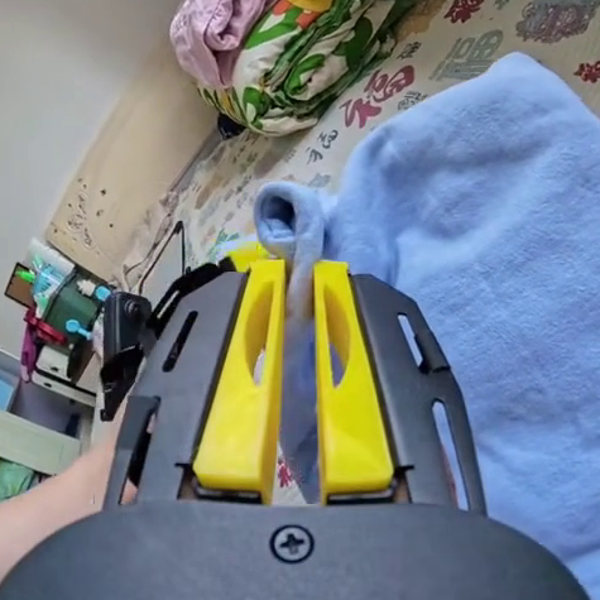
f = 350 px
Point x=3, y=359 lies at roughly 3.07 metres from the camera.
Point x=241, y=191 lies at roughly 1.45 metres from the camera.
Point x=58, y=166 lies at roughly 2.26 metres from the camera.
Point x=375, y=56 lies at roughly 1.03 metres from the camera.
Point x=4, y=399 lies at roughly 3.14 metres from the camera.
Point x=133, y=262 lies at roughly 2.50 metres from the camera.
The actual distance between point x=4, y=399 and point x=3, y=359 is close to 0.51 metres.
